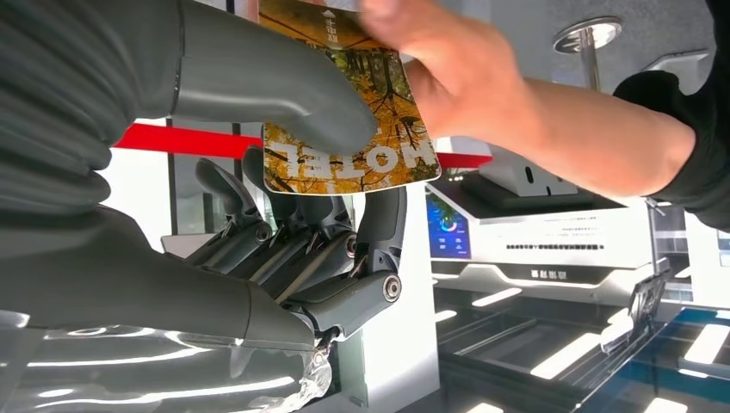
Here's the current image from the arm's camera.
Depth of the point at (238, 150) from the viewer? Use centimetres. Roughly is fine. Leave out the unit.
64

